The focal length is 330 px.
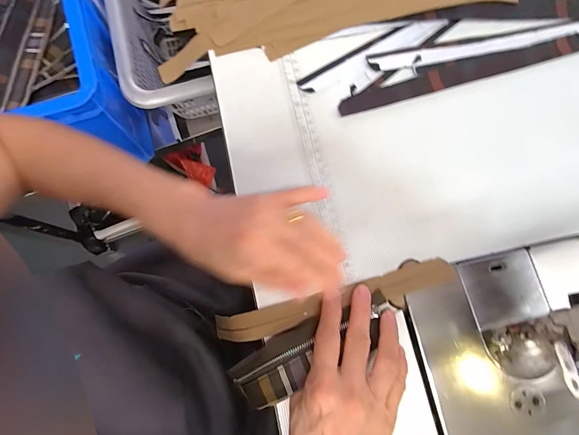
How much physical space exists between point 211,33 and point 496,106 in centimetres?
29.8

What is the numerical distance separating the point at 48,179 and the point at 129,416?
19.9 cm

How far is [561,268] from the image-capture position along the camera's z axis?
0.287 meters

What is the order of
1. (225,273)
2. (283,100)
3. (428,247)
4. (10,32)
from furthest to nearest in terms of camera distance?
(10,32), (283,100), (428,247), (225,273)

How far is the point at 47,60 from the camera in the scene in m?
0.487

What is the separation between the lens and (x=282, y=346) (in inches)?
10.64

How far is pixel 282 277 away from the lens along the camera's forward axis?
23.1 centimetres

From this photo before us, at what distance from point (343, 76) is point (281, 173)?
0.390ft

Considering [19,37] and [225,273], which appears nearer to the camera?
[225,273]

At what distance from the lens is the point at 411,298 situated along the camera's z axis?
28.2 cm

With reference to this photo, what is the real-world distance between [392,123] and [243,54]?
0.552ft

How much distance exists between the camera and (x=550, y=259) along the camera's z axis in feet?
0.949

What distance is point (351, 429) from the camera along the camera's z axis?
0.742 ft

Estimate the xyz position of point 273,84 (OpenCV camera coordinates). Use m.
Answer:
(-0.016, -0.134, 0.331)

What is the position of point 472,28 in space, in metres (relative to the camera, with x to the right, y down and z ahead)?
(0.192, -0.197, 0.342)

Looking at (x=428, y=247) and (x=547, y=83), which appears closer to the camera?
(x=428, y=247)

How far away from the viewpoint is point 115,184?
0.845ft

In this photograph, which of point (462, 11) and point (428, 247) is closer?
point (428, 247)

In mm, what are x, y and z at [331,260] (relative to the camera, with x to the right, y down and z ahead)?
(31, 31, 246)

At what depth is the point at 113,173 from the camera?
0.263 meters

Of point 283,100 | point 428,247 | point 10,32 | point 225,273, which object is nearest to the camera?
point 225,273

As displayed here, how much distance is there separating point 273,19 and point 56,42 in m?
0.376

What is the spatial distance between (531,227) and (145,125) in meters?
0.586
